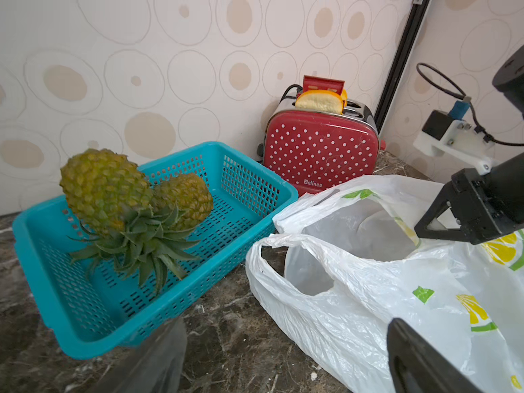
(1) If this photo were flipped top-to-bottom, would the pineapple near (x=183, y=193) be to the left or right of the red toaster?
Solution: Left.
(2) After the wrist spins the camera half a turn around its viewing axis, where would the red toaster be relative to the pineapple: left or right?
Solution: Left.
